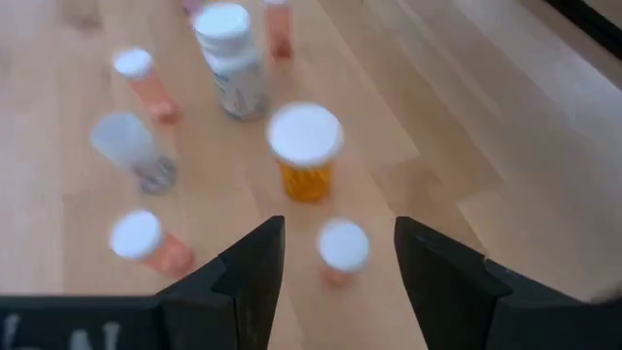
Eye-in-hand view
If I put my fingers on the left side of the small bottle near column 132, row 59, from the camera's view, are they between the small bottle near column 132, row 59 and the white cap near column 305, row 130?

no

A robot reported the white cap near column 305, row 130 as the less distant object compared with the pink bottle near column 277, row 50. Was that report accurate?

yes

When pixel columns are numbered from the left, which object has the smaller column index, the small bottle near column 132, row 59 or the pink bottle near column 277, row 50?

the small bottle

If someone crossed the pink bottle near column 277, row 50 over to the gripper's opposite side, would it move right or left as seen by the camera?

right

In a nearest-first ordering of the pink bottle near column 277, row 50 and the white cap near column 305, row 130 by distance from the camera, would placing the white cap near column 305, row 130 first be correct or wrong?

correct

